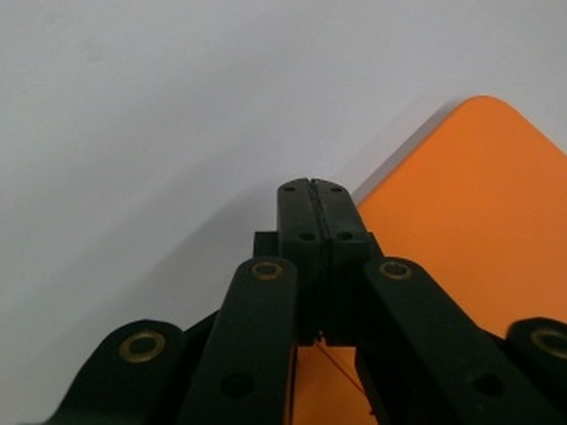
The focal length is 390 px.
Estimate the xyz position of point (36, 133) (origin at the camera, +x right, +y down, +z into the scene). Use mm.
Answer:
(-79, -25, 123)

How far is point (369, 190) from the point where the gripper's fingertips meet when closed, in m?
0.030

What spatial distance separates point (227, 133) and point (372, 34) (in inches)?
2.82

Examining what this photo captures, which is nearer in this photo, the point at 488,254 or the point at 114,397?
the point at 114,397

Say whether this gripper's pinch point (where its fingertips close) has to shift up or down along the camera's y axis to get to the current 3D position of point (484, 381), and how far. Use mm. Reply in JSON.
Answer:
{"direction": "down", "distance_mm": 18}

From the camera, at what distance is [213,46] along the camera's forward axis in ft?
0.458

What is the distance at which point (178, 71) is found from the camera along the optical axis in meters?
0.135

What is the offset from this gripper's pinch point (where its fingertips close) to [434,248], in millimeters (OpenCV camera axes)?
(36, 9, 6)

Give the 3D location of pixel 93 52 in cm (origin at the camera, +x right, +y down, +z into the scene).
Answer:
(-6.6, -5.6, 13.3)

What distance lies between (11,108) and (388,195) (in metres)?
0.124

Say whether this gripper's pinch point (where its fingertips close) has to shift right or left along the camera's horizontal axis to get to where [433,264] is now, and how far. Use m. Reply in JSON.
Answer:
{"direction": "right", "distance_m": 0.035}

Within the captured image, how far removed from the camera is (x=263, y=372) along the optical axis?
0.152 ft

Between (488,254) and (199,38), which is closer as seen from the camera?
(488,254)

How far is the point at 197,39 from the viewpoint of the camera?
139mm

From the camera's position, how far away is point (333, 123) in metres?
0.138

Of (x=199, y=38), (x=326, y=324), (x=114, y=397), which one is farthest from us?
(x=199, y=38)

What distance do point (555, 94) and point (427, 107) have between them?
0.188 ft

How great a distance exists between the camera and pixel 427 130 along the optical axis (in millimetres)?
142

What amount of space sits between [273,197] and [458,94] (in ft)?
0.276

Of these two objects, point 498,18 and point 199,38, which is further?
point 498,18

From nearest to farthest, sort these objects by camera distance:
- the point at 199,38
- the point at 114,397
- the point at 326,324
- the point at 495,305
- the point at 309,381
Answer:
the point at 114,397 < the point at 326,324 < the point at 309,381 < the point at 495,305 < the point at 199,38

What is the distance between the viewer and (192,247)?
120 mm

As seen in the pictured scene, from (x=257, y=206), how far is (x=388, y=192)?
0.042m

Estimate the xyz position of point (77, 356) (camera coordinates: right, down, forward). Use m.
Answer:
(-0.058, 0.041, 0.108)

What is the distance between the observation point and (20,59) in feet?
0.422

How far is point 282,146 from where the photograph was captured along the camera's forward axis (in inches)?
5.23

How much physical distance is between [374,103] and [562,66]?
0.087 metres
